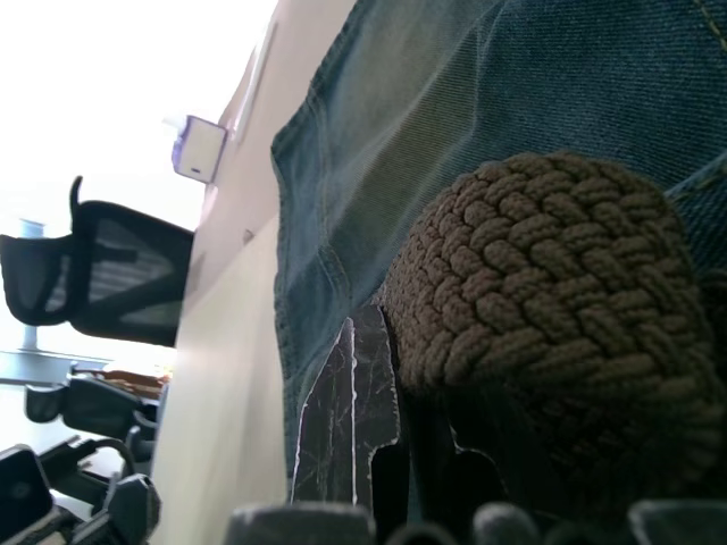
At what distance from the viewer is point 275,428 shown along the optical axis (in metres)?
0.263

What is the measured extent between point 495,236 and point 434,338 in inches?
0.66

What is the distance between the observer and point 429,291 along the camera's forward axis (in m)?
0.067

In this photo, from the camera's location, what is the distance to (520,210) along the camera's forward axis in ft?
0.204

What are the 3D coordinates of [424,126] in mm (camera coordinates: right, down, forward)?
(24, -60, 184)

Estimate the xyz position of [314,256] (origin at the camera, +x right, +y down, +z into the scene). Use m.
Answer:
(-0.030, -0.009, 0.260)

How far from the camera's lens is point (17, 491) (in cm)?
23.1

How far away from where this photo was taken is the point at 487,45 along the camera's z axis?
0.150 m

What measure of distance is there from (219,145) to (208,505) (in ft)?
1.850

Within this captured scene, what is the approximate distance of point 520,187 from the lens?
64mm

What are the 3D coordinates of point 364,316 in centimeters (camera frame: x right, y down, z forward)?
(0.0, 0.8, 8.0)

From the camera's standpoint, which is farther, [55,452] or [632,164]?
[55,452]

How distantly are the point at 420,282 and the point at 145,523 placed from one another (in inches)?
8.88

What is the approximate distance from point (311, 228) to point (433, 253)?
0.211 metres

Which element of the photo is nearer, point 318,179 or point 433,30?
point 433,30

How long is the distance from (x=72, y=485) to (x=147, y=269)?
0.910 metres

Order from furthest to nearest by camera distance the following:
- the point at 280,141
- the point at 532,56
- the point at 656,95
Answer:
1. the point at 280,141
2. the point at 532,56
3. the point at 656,95

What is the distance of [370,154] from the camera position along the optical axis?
224mm

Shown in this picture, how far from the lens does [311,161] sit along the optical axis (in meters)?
0.308

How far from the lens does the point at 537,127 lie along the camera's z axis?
0.419 feet

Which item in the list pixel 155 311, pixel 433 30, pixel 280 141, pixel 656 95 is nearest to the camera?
pixel 656 95

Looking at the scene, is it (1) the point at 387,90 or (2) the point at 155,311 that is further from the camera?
(2) the point at 155,311

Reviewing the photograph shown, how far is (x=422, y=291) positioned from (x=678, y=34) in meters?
0.085
